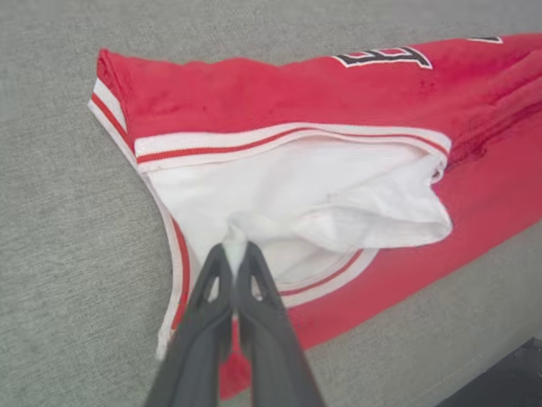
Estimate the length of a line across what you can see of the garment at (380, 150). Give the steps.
Actual span ≈ 16.9 cm
Edges: (375, 49), (388, 306)
Span in pixels = √((388 − 375)² + (306 − 49)²) = 257 px
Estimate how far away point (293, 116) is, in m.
0.205
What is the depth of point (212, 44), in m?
0.236
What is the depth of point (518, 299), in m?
0.238
